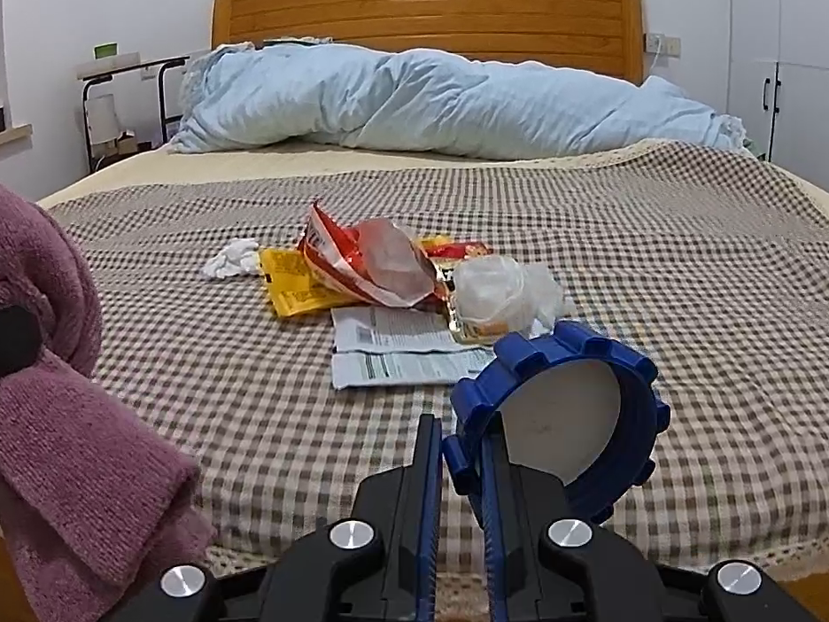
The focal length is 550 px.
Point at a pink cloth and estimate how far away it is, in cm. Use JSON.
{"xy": [89, 492], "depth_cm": 9.8}
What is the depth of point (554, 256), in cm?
58.9
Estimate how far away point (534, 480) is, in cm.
9.5
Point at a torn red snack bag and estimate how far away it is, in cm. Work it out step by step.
Pixel: (368, 260)
Edges: (302, 236), (436, 281)
Apparent size = sqrt((436 - 302)^2 + (281 - 236)^2) = 141 px
Real size ≈ 11.6 cm
Distance from the camera = focal length * real size / apparent size = 550 * 11.6 / 141 = 45.2 cm
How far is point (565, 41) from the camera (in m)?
1.974
